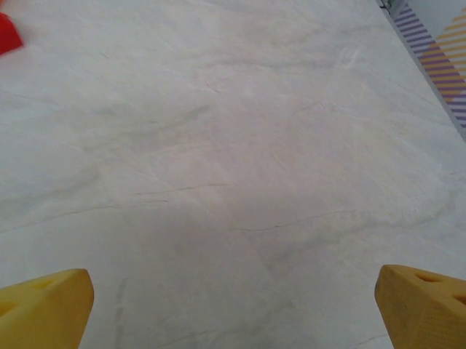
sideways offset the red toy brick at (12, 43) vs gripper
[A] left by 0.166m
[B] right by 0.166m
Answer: [A] left by 0.166m
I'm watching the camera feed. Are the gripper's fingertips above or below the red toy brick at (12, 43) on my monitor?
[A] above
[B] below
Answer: [B] below
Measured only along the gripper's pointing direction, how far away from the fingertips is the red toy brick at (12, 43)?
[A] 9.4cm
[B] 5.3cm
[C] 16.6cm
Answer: [C] 16.6cm
